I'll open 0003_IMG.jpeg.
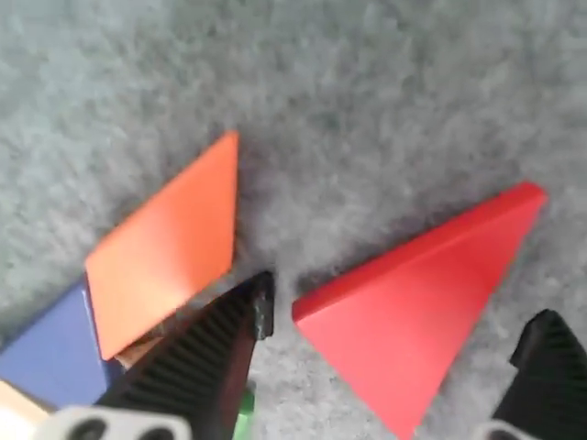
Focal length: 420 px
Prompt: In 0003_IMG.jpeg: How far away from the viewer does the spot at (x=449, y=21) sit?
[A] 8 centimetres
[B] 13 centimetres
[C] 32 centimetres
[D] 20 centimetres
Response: [A]

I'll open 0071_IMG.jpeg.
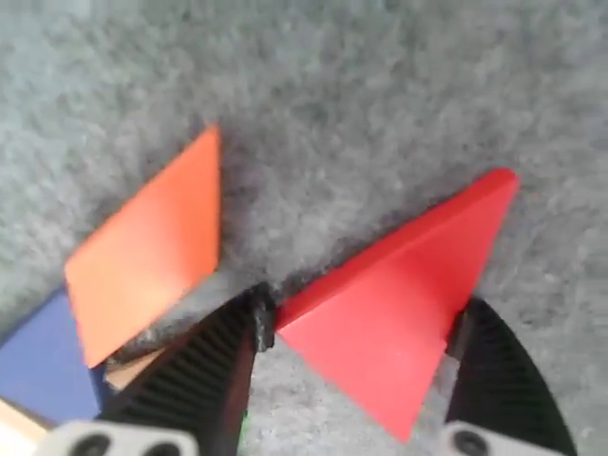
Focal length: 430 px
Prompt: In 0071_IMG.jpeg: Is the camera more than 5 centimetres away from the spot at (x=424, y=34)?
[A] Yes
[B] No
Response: [A]

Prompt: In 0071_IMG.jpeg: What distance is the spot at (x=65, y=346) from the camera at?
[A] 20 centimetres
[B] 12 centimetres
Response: [B]

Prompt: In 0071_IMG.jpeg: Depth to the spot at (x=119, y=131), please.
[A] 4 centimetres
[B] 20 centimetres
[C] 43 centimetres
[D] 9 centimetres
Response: [D]

